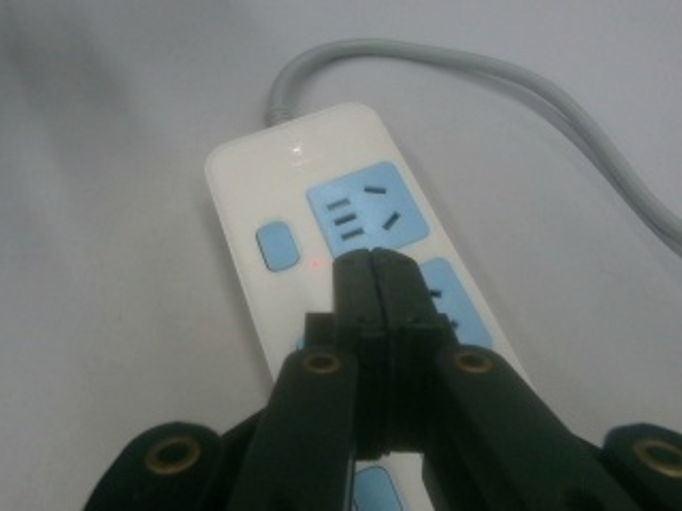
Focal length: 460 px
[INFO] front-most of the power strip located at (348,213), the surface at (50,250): power strip located at (348,213)
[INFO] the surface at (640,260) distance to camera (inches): 7.2
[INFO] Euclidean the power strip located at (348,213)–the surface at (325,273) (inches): 0.9
